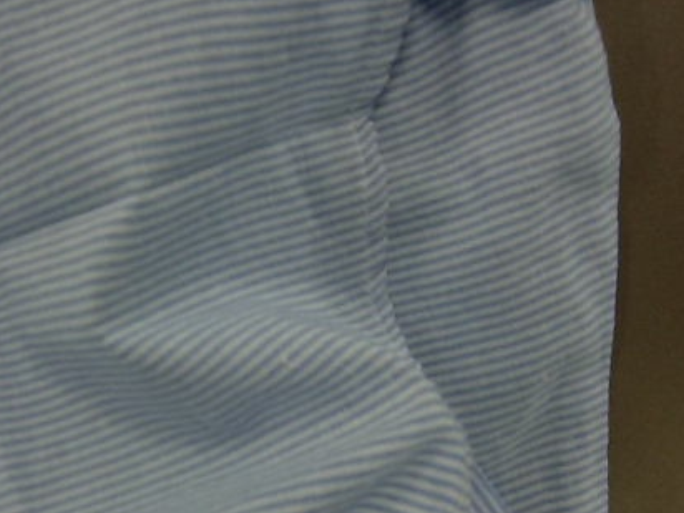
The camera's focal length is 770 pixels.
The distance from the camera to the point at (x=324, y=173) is fifteen centimetres.
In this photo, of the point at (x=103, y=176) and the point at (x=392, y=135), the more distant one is the point at (x=392, y=135).
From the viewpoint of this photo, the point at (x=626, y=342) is eighteen centimetres away.
